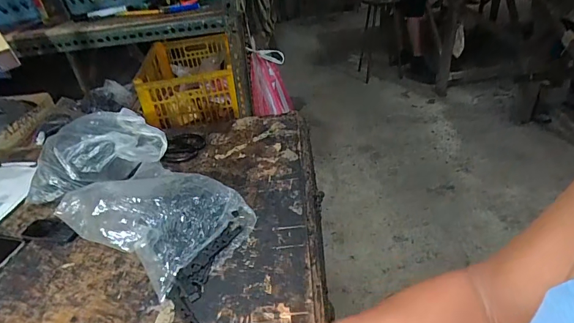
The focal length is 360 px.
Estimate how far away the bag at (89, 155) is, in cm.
73.1
